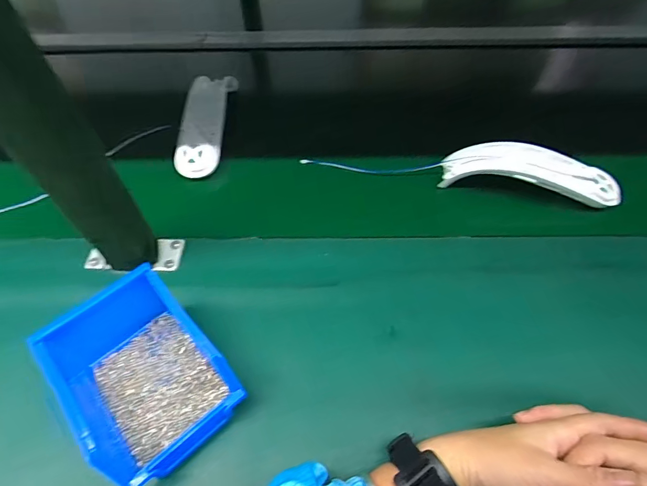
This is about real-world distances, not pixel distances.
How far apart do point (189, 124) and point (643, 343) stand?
597 millimetres

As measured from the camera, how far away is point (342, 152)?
35.57 inches

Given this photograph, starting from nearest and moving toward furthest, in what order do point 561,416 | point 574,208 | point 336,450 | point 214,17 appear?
1. point 561,416
2. point 336,450
3. point 574,208
4. point 214,17

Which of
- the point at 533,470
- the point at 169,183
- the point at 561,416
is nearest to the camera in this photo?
the point at 533,470

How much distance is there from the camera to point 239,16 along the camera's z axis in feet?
3.326

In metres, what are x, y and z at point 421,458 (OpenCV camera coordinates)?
(0.069, 0.152, 0.286)

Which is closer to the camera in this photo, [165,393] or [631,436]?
[631,436]

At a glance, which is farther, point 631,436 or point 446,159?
point 446,159

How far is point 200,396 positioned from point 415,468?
187mm

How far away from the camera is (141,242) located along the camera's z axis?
421mm

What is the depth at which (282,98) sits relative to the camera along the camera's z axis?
98.0 centimetres

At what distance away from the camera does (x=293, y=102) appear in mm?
967

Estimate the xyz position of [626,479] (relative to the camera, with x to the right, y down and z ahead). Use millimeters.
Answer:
(183, 143, 245)

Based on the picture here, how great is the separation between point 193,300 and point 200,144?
0.210 meters

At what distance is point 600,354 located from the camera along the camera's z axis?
48.5cm

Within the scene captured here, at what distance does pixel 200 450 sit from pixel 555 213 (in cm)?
48.1

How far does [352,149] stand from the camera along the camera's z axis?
885mm

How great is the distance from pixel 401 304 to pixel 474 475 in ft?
0.581

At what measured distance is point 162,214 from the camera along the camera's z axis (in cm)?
55.1

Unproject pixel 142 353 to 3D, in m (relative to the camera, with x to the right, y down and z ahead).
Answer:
(-0.169, 0.104, 0.381)

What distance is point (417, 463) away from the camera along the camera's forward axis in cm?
28.5

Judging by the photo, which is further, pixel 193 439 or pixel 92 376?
pixel 92 376

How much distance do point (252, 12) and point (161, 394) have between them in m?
0.971
